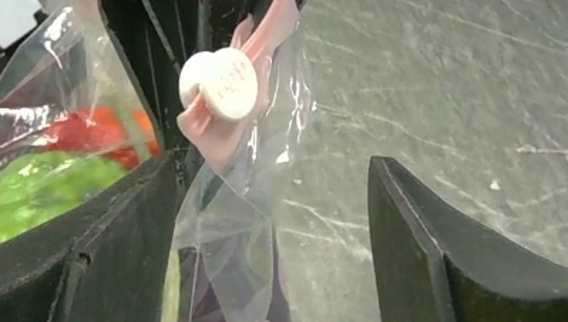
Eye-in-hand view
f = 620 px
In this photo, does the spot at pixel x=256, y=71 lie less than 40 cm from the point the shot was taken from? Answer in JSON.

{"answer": true}

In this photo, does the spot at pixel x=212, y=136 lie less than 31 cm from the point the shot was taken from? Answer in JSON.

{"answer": true}

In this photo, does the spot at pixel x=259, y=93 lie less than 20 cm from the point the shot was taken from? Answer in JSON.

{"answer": true}

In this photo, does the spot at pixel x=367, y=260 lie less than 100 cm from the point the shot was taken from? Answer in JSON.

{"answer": true}

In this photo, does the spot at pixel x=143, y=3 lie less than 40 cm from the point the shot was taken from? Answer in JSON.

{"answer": true}

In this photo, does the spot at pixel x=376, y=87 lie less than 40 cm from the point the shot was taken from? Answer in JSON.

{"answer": false}

